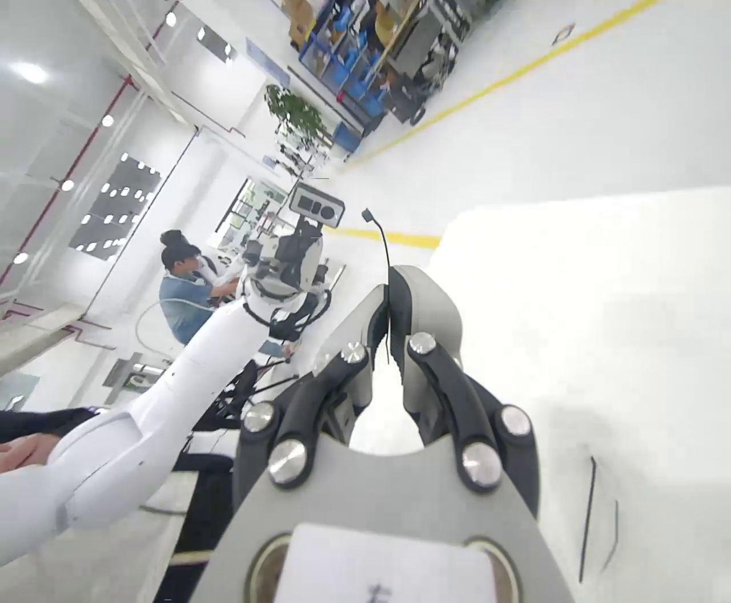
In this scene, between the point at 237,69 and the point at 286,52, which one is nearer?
the point at 286,52

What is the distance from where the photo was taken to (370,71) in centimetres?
394.8

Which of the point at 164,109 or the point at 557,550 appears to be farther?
the point at 164,109

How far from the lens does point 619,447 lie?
235mm

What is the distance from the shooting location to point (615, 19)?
56.53 inches

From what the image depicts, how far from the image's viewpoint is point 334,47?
395.7cm

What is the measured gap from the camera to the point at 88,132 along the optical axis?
15.129 feet

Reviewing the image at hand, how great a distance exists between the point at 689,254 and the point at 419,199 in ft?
7.042

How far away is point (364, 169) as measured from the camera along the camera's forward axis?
414.1 centimetres

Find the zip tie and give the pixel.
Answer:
[369, 216]

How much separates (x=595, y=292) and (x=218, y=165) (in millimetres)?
7414

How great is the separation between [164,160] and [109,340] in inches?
146.03

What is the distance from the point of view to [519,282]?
39.0 centimetres

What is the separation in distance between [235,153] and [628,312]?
7.518 metres

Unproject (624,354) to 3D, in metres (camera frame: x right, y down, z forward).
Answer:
(0.245, 0.075, 0.263)

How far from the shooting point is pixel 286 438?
0.062m

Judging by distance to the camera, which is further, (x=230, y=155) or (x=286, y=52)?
(x=230, y=155)

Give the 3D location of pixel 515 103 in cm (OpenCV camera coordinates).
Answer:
(92.2, -128.0, 182.1)
